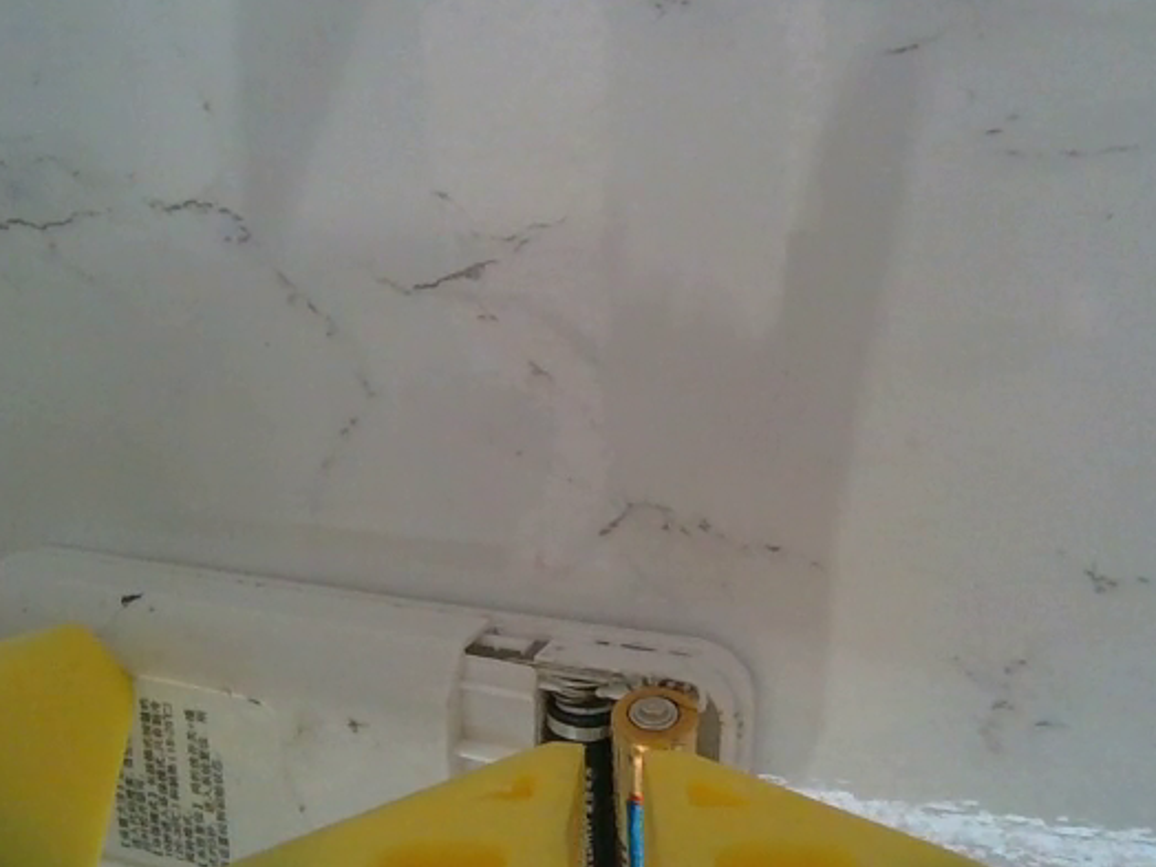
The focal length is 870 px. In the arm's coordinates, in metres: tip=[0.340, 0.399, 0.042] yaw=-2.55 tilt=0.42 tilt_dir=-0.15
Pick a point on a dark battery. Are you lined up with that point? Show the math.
Dark battery: at (576, 718)
Where the gripper would land: (652, 729)
Offset right in the image ≈ -0.010 m
Offset up in the image ≈ 0.001 m
Image right, in the arm's axes = (cos(yaw), sin(yaw)) = (cos(-2.55), sin(-2.55)) = (-0.830, -0.558)
Image up, in the arm's axes = (-sin(yaw), cos(yaw)) = (0.558, -0.830)
Move = offset right * image right + offset up * image up = -0.010 * (-0.830, -0.558) + 0.001 * (0.558, -0.830) = (0.009, 0.005) m
Target = tip + move = (0.340, 0.399) + (0.009, 0.005) = (0.349, 0.404) m
Distance to move = sqrt(0.009^2 + 0.005^2) = 0.010 m
Lined up (within 0.02 m)? 0.010 < 0.02, so yes
